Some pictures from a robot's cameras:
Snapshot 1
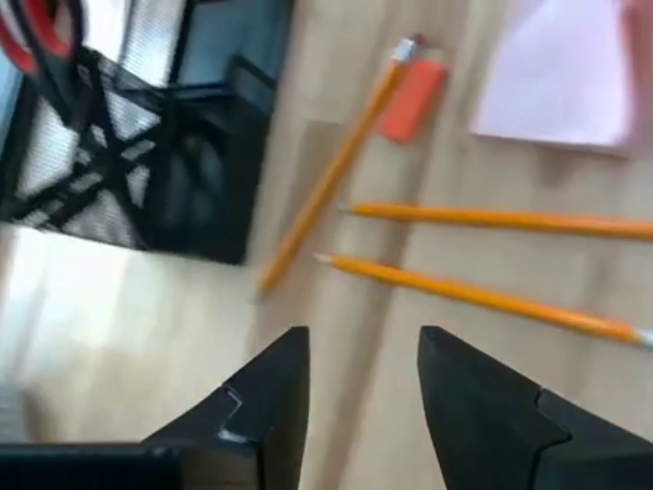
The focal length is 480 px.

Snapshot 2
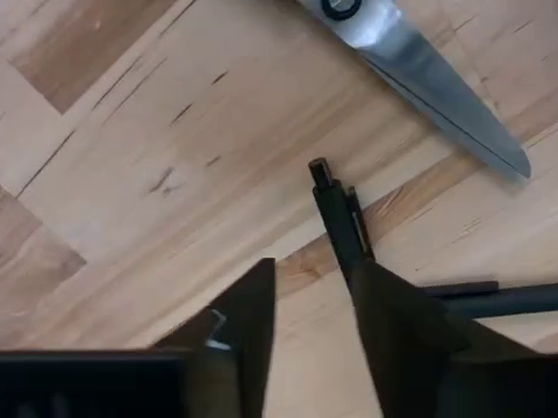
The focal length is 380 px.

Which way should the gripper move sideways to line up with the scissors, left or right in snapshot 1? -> left
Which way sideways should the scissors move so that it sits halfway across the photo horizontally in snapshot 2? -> left
